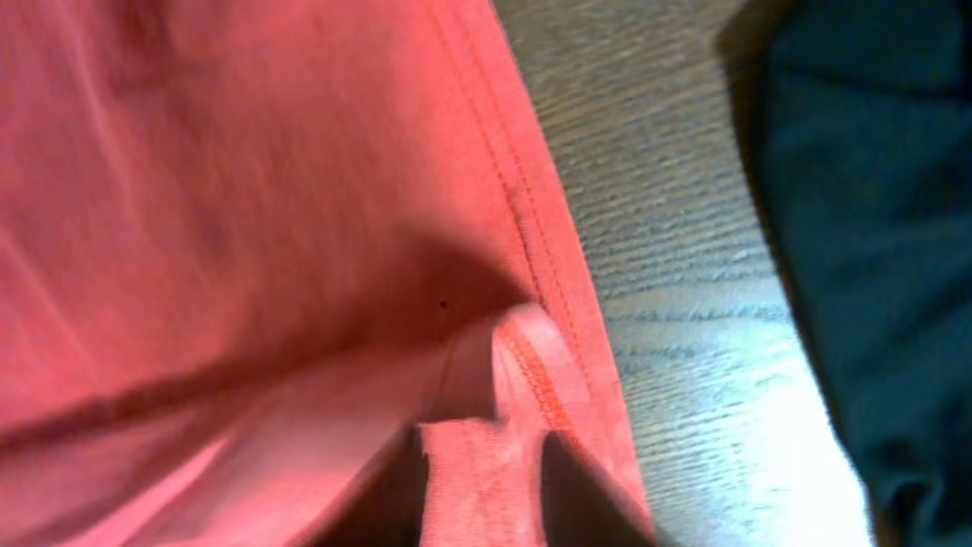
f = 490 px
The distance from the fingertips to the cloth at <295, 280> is 77 mm.
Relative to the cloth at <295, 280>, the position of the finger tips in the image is lower.
